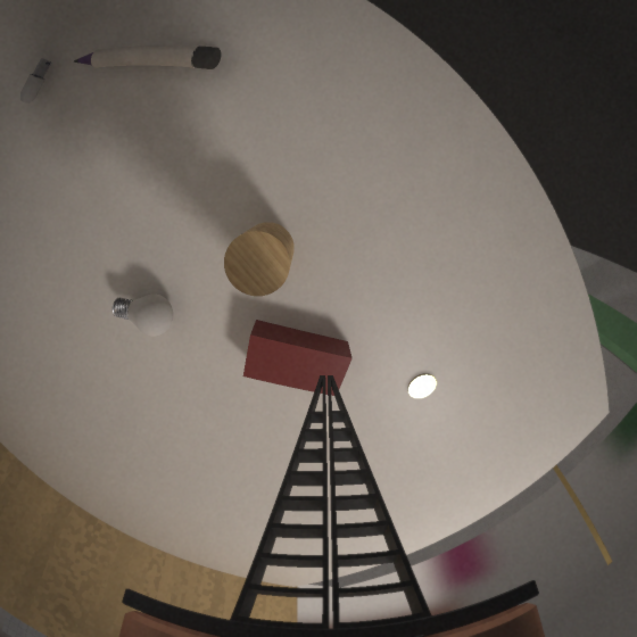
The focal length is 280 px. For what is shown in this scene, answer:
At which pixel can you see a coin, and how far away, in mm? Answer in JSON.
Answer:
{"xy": [422, 386], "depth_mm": 207}

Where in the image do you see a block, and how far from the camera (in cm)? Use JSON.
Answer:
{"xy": [295, 357], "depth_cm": 16.9}

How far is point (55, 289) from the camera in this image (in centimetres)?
16.2

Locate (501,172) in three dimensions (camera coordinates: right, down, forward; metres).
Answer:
(0.120, -0.096, 0.140)

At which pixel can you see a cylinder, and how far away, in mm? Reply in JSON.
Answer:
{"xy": [259, 259], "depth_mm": 123}

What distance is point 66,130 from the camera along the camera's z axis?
0.11 metres

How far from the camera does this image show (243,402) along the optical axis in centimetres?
21.0

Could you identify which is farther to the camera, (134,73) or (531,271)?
(531,271)

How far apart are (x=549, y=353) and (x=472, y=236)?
6.21 inches

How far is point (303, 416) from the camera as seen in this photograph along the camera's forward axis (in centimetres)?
21.9

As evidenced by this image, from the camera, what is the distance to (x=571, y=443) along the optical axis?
0.959 feet

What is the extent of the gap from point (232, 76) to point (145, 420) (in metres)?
0.28

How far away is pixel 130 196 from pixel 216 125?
71mm

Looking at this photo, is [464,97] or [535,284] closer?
[464,97]

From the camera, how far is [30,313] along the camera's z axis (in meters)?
0.17

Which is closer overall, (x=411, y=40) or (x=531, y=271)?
(x=411, y=40)

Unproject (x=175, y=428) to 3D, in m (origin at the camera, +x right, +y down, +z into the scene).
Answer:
(-0.133, 0.102, 0.225)

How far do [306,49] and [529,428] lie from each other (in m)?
0.41

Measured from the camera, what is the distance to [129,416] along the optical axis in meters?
0.22

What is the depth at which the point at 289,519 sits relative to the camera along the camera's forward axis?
0.31 meters
